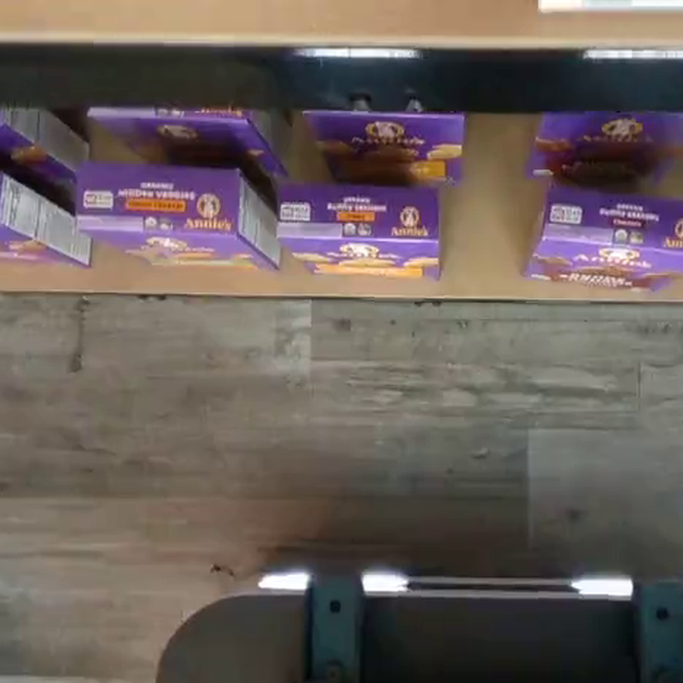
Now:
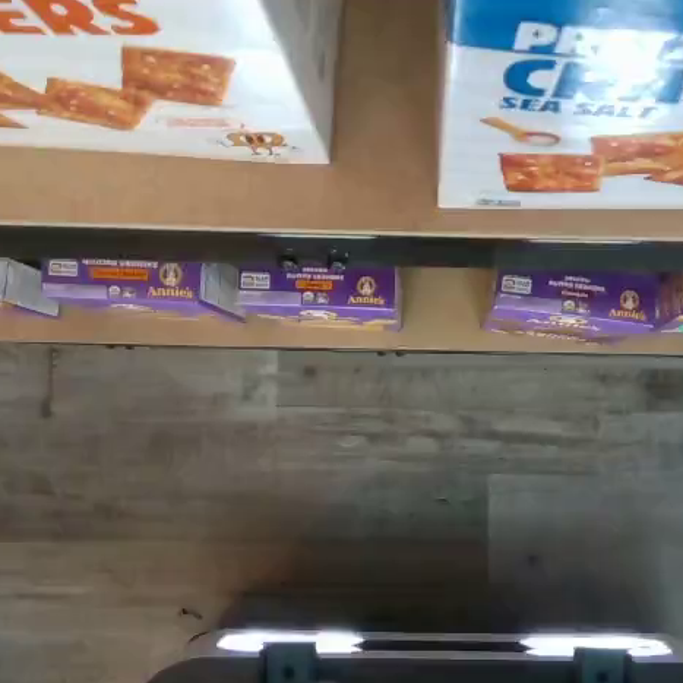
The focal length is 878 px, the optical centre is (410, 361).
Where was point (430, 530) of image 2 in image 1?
[468, 485]
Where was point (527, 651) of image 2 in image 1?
[580, 591]
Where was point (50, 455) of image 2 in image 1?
[80, 409]
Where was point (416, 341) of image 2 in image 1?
[454, 289]
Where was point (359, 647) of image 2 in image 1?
[405, 587]
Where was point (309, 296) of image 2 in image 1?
[350, 227]
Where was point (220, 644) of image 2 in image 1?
[262, 584]
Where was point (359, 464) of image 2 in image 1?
[394, 418]
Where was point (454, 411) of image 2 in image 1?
[492, 364]
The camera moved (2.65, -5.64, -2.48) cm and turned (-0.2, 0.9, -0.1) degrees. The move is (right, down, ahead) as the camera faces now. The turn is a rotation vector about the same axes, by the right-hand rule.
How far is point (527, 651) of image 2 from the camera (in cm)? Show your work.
Same point in image 1: (580, 591)
Lens distortion: small
Without the rotation = (580, 591) rotated by (0.2, -0.9, 0.1) degrees = (565, 587)
Parallax in y = 587 - 651 = -64 px
Pixels from centre = 587 - 361 = 226 px
Depth = (focal length · move down - pixels from centre · move ahead) / parallax = (878 · (-5.64) - 226 · (-2.48)) / (-64) = (-4951.92 - (-560.48)) / (-64) = -4391.44 / (-64) = 68.6 cm
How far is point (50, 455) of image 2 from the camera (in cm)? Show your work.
Same point in image 1: (80, 409)
Lens distortion: small
Without the rotation = (80, 409) rotated by (0.2, -0.9, 0.1) degrees = (64, 406)
Parallax in y = 406 - 455 = -49 px
Pixels from centre = 406 - 361 = 45 px
Depth = (focal length · move down - pixels from centre · move ahead) / parallax = (878 · (-5.64) - 45 · (-2.48)) / (-49) = (-4951.92 - (-111.6)) / (-49) = -4840.32 / (-49) = 98.8 cm
